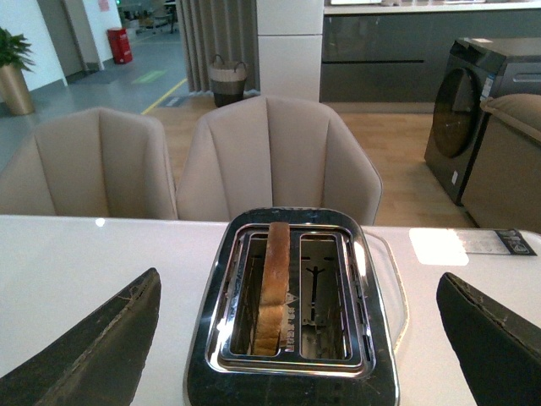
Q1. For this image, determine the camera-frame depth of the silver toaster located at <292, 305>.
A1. Roughly 0.278 m.

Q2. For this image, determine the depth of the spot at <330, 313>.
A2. Roughly 0.400 m.

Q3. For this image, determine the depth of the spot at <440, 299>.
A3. Roughly 0.099 m.

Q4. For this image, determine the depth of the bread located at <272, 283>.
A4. Roughly 0.255 m.

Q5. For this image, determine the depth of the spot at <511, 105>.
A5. Roughly 1.553 m.

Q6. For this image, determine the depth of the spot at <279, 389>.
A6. Roughly 0.220 m.

